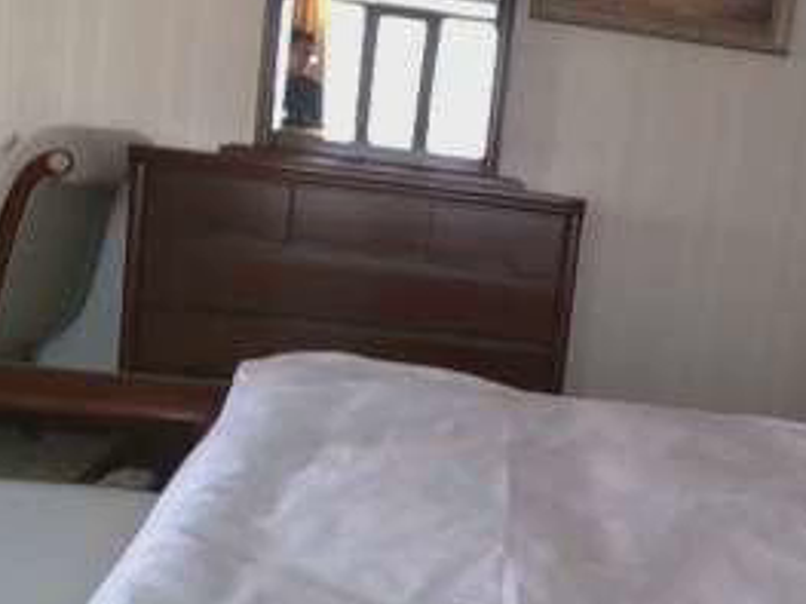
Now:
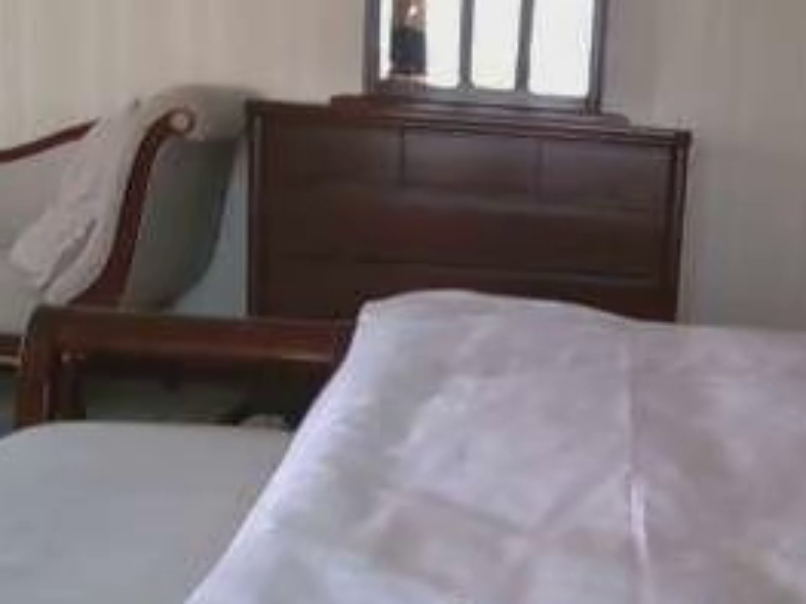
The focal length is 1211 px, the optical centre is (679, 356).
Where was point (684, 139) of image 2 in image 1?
[579, 208]
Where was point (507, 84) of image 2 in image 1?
[404, 142]
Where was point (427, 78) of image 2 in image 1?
[322, 131]
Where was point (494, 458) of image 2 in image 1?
[365, 534]
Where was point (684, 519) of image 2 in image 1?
out of view
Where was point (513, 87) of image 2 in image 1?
[410, 146]
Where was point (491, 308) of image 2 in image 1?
[373, 373]
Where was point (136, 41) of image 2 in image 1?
[17, 76]
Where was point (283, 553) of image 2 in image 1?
out of view
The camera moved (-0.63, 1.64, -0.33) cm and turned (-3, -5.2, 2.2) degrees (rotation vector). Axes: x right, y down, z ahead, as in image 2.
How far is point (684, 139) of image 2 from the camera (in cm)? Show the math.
Match in image 1: (579, 208)
Lens distortion: small
With the camera's turn undone = (579, 208) rotated by (3, 5.2, -2.2) degrees = (682, 146)
Shift in y = 146 - 139 = 7 px, too small to triangulate
Depth ≈ 323.5 cm
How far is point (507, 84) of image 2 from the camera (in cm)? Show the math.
Match in image 1: (404, 142)
Lens distortion: small
With the camera's turn undone = (404, 142) rotated by (3, 5.2, -2.2) degrees = (506, 89)
Shift in y = 89 - 84 = 5 px, too small to triangulate
Depth ≈ 358.9 cm
